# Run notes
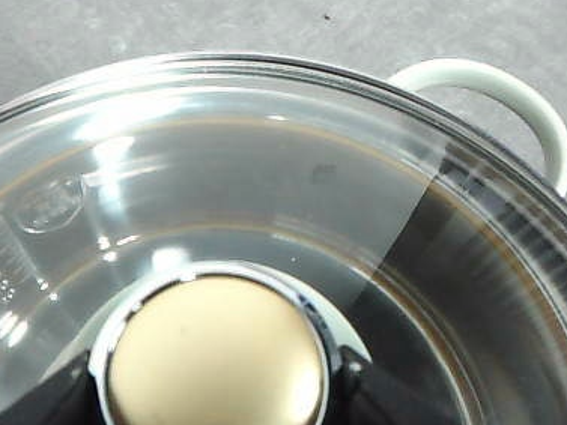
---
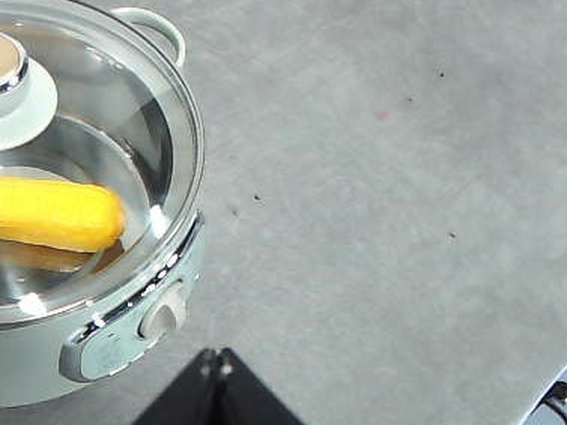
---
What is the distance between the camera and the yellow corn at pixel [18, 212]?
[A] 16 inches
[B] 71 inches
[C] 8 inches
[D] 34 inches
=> [A]
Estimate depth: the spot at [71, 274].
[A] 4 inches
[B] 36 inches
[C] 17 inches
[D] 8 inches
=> [C]
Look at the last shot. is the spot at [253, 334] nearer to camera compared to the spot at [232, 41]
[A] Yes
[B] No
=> [A]
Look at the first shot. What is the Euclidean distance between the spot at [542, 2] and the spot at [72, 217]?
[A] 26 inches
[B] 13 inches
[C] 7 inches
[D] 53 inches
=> [B]
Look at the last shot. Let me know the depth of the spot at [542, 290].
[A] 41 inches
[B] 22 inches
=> [B]
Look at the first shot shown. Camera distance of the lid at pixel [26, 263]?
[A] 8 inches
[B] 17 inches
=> [A]
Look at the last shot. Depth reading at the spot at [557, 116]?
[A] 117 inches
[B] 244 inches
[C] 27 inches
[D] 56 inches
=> [C]
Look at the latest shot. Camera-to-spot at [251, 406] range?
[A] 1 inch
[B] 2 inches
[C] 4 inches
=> [C]
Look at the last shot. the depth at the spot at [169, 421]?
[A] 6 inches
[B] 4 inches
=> [B]
